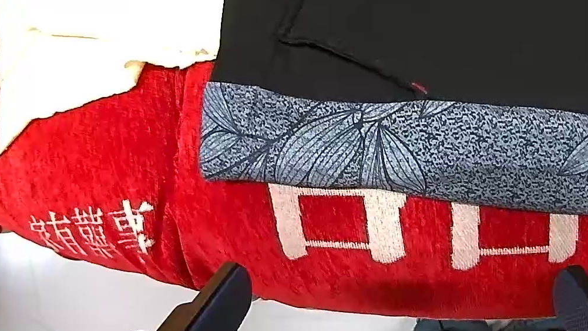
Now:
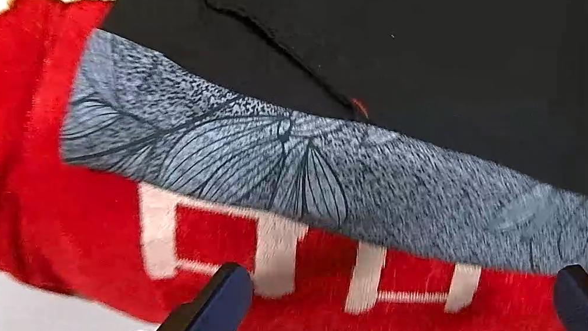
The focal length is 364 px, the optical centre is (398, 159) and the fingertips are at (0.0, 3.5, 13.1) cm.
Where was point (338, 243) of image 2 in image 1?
[433, 206]
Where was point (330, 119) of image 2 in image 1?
[393, 103]
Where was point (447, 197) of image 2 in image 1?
[511, 148]
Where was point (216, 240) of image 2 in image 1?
[334, 219]
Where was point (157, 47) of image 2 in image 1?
[254, 83]
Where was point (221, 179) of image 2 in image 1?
[320, 167]
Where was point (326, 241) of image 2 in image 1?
[423, 206]
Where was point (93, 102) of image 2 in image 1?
[217, 132]
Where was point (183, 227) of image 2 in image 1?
[306, 213]
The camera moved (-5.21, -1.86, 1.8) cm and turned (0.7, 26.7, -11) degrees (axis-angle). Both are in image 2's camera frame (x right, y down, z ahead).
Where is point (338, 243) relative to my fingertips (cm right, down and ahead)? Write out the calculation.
Match in image 1: (433, 206)
Lens distortion: small
Without the rotation = (433, 206) rotated by (-0.7, -26.7, 11) degrees = (246, 203)
Disparity in x = 246 - 338 = -92 px
Pixels from centre = 246 - 398 = -152 px
Depth = (focal length * move right - pixels from centre * move ahead) / disparity = (364 * (-5.21) - (-152) * 1.8) / (-92) = (-1896.44 - (-273.6)) / (-92) = -1622.84 / (-92) = 17.6 cm
Right of the camera = (x - centre x) * depth / focal length = (338 - 398) * 17.6 / 364 = -2.9 cm
Down from the camera = (y - centre y) * depth / focal length = (243 - 159) * 17.6 / 364 = 4.1 cm
From the fingertips = (right, down, depth) - fingertips = (-2.9, 4.1, 17.6) - (0.0, 3.5, 13.1) = (-2.9, 0.6, 4.5) cm
Would closing now pinch that exact spot? no
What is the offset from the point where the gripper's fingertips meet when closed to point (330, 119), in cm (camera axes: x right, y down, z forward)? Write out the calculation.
Match in image 1: (393, 103)
Lens distortion: small
Without the rotation = (393, 103) rotated by (-0.7, -26.7, 11) degrees = (223, 84)
Disparity in x = 223 - 330 = -107 px
Pixels from centre = 223 - 398 = -175 px
Depth = (focal length * move right - pixels from centre * move ahead) / disparity = (364 * (-5.21) - (-175) * 1.8) / (-107) = (-1896.44 - (-315)) / (-107) = -1581.44 / (-107) = 14.8 cm
Right of the camera = (x - centre x) * depth / focal length = (330 - 398) * 14.8 / 364 = -2.8 cm
Down from the camera = (y - centre y) * depth / focal length = (119 - 159) * 14.8 / 364 = -1.6 cm
From the fingertips = (right, down, depth) - fingertips = (-2.8, -1.6, 14.8) - (0.0, 3.5, 13.1) = (-2.8, -5.1, 1.7) cm
Would closing now pinch that exact spot? no
